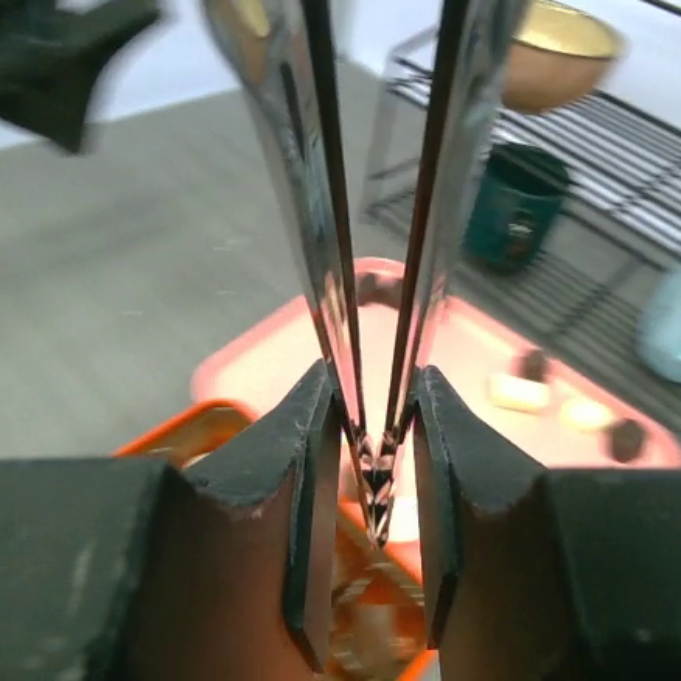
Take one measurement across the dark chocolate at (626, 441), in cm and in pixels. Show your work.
Actual size ≈ 2.7 cm
Edge pixels: (609, 444), (645, 438)
Apparent size = √((645 − 609)² + (444 − 438)²) = 36 px
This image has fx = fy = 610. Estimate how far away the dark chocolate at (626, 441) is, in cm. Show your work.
Depth = focal length × actual size ÷ apparent size = 610 × 2.7 ÷ 36 = 45.8 cm
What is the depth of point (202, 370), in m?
0.425
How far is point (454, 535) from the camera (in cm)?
7.0
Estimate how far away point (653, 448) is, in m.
0.449
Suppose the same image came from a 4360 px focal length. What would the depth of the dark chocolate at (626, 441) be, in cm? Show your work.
Depth = focal length × actual size ÷ apparent size = 4360 × 2.7 ÷ 36 = 327.0 cm
